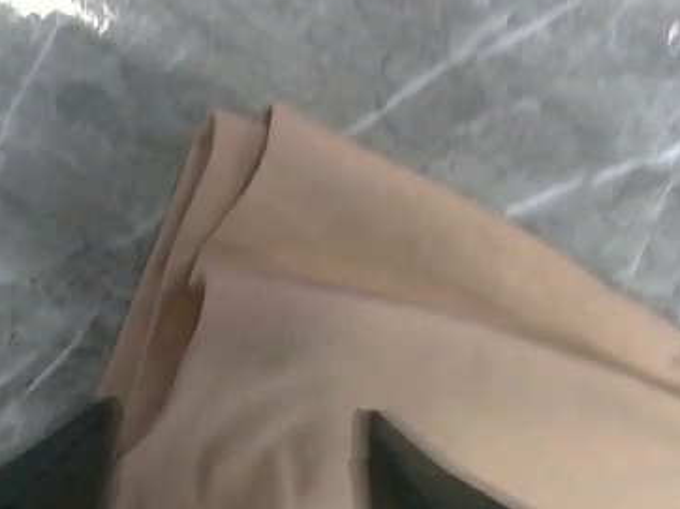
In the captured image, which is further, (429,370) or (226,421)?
(429,370)

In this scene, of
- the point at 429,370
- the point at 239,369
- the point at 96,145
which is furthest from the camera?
the point at 429,370

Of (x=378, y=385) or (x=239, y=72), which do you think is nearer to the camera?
(x=239, y=72)

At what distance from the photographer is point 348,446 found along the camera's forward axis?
201 millimetres

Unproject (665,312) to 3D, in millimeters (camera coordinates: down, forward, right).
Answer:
(19, 239, 101)

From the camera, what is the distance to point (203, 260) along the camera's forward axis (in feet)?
0.577

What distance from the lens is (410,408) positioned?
208 millimetres

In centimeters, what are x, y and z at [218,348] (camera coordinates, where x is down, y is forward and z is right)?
(2.3, 18.0, -3.0)

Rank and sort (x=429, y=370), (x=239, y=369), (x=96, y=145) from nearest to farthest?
(x=96, y=145) < (x=239, y=369) < (x=429, y=370)

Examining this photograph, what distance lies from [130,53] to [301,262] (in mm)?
63

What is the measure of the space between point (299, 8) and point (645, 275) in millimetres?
133

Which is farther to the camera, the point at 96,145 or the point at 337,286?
the point at 337,286

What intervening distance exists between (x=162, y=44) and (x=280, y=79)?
28mm

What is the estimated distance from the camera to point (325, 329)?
0.627 ft

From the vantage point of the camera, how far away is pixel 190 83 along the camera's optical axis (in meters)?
0.167

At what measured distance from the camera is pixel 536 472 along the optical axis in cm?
23.4

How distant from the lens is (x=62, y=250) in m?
0.164

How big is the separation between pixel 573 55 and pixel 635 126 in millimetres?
30

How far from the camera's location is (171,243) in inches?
6.79

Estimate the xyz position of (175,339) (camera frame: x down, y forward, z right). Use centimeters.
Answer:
(2.1, 17.7, -4.0)

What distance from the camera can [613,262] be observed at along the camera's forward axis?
0.743 feet

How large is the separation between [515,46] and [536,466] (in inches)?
4.95

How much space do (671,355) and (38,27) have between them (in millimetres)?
209
